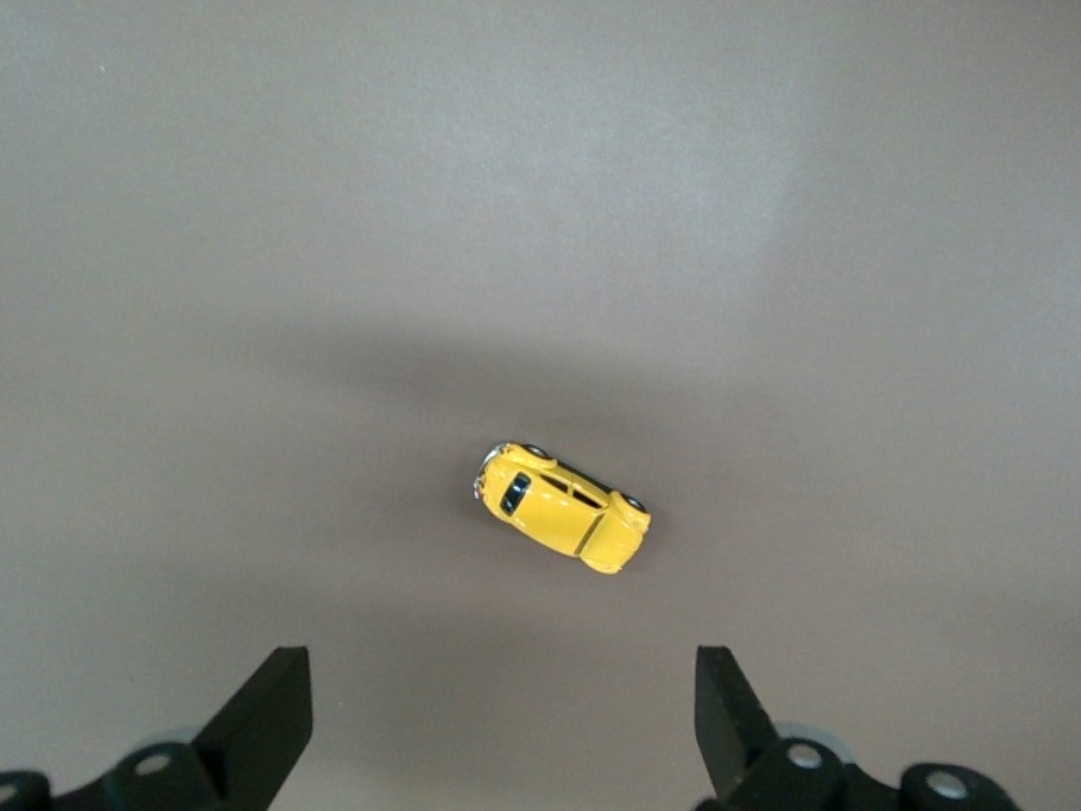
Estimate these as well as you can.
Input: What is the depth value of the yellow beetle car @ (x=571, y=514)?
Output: 37.8 cm.
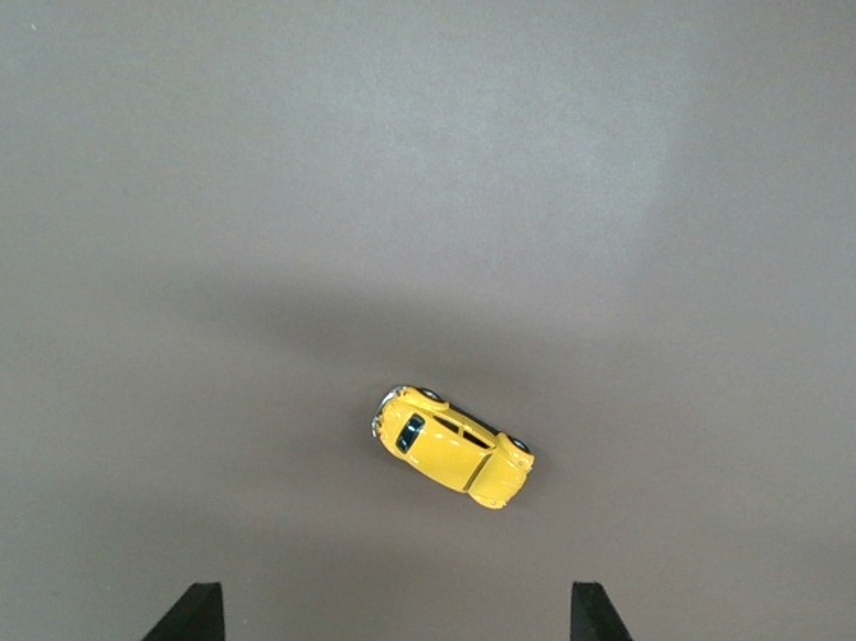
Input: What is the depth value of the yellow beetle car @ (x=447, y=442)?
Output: 36.7 cm.
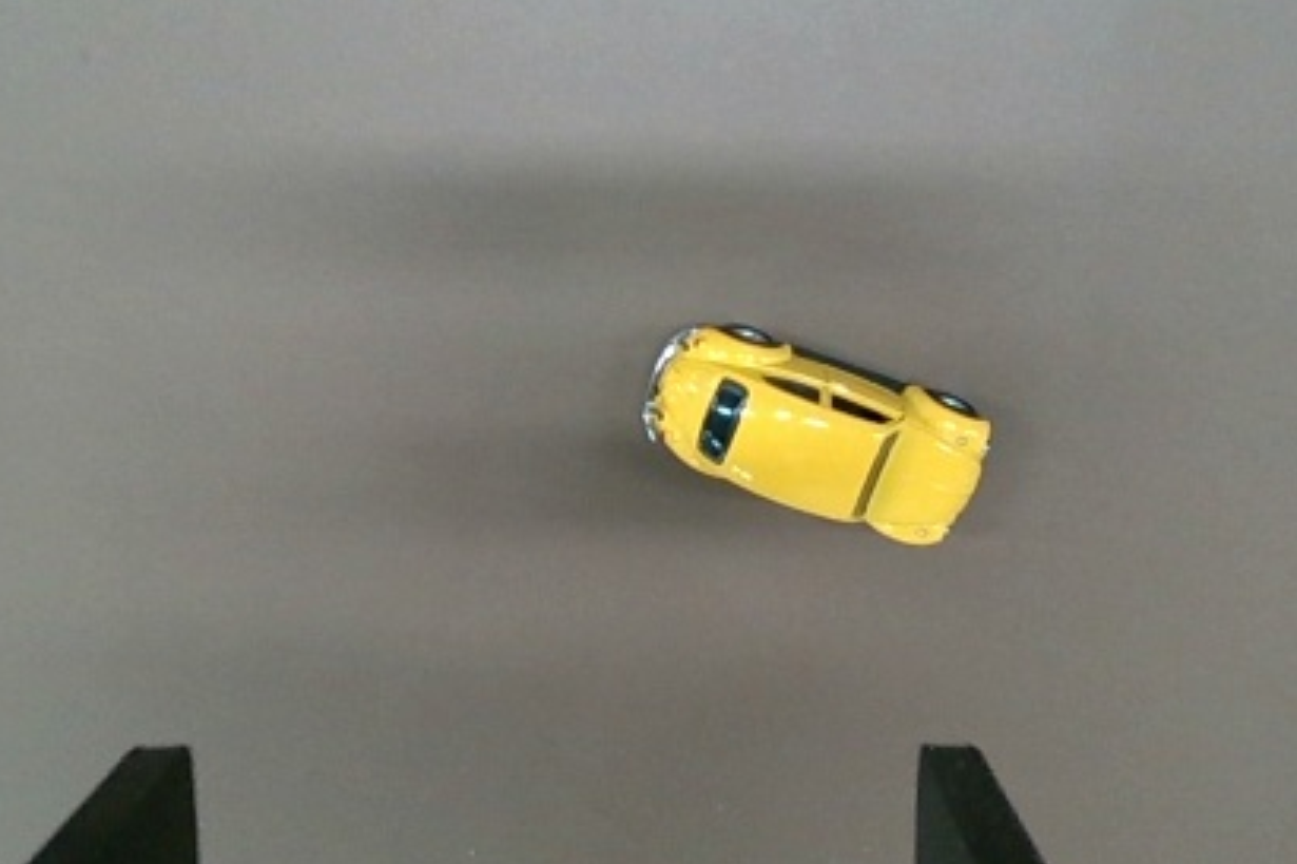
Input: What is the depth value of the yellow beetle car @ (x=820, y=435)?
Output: 36.7 cm.
